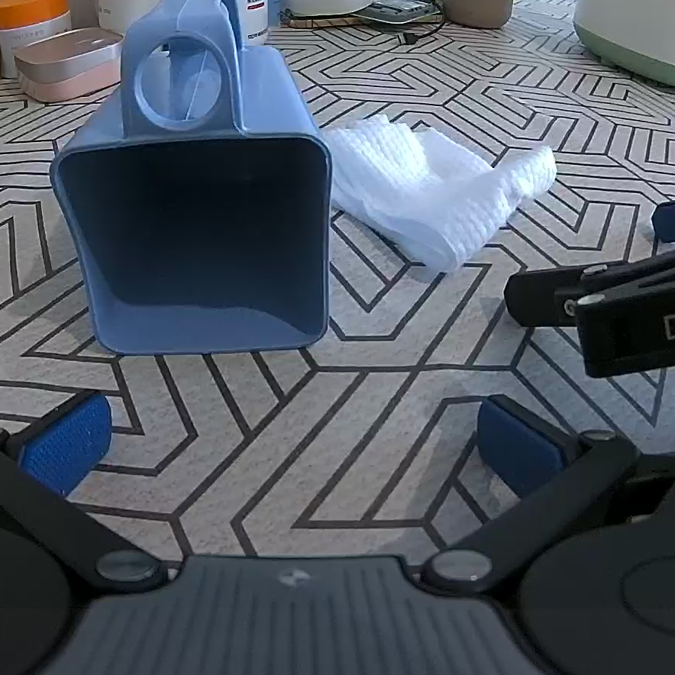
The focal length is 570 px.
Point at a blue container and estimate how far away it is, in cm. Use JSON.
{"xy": [184, 259], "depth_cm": 19.5}
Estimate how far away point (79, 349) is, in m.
0.170
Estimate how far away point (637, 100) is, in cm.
36.6
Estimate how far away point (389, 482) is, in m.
0.137
